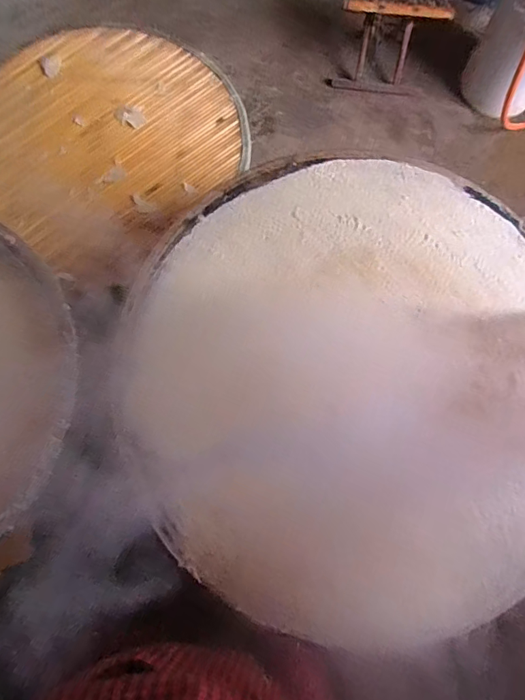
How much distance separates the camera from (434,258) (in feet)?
1.75

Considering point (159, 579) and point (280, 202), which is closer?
point (159, 579)

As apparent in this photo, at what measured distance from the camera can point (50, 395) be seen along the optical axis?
0.57m

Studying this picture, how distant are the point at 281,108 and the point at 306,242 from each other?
3.778 ft

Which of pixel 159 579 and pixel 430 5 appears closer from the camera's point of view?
pixel 159 579

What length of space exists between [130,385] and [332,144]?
1253 millimetres

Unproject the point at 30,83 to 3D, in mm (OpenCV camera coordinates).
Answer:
(-475, -547, 796)

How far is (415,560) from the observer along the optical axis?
465mm

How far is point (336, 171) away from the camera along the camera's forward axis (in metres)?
0.56

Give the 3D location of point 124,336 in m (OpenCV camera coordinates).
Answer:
(-0.179, -0.018, 0.516)

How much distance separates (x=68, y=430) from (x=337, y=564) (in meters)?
0.38

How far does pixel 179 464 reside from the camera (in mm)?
494

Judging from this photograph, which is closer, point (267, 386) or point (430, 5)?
point (267, 386)

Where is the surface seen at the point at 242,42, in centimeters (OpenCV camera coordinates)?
(-8.9, -132.4, 166.7)

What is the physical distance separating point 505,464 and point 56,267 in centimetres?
79.1

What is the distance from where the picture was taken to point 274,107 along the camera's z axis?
4.657 feet

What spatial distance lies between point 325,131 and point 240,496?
135.9cm

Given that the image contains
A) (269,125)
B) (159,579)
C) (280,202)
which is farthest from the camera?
(269,125)

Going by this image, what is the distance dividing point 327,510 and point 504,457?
222 mm

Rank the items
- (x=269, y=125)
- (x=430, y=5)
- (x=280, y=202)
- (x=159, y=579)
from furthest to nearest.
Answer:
(x=269, y=125), (x=430, y=5), (x=280, y=202), (x=159, y=579)

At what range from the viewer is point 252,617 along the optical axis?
46.1 cm

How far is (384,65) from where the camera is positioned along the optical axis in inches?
56.20

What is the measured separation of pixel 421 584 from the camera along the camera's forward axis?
1.500ft
